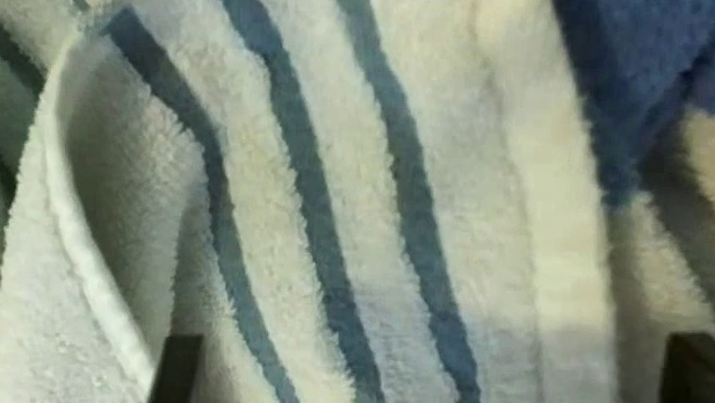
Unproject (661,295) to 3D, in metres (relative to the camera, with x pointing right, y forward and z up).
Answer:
(0.054, 0.158, -0.017)

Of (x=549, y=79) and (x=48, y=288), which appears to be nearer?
(x=549, y=79)

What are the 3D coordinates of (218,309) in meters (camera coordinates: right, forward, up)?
(-0.033, 0.196, -0.025)

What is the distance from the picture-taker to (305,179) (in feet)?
0.582

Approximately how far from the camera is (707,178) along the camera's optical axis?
6.96 inches

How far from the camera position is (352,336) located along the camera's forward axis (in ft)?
0.616

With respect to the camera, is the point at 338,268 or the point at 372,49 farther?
the point at 338,268

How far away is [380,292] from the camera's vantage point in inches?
7.12

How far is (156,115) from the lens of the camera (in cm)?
17.3

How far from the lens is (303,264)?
18.5 cm

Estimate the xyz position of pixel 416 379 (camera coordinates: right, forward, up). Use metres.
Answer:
(0.012, 0.183, -0.038)

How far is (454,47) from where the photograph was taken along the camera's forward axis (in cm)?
15.2

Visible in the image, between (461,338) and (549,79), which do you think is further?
(461,338)

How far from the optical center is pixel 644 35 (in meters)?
0.159

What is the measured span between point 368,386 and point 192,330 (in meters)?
0.043

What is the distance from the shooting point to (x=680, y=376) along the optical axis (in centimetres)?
15.8

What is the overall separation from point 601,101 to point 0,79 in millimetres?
134

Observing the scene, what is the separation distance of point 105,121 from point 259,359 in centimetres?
6.7

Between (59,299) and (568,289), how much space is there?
103 mm

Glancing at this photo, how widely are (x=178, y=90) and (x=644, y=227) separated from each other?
93mm

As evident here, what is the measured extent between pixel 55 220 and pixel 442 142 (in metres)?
0.079
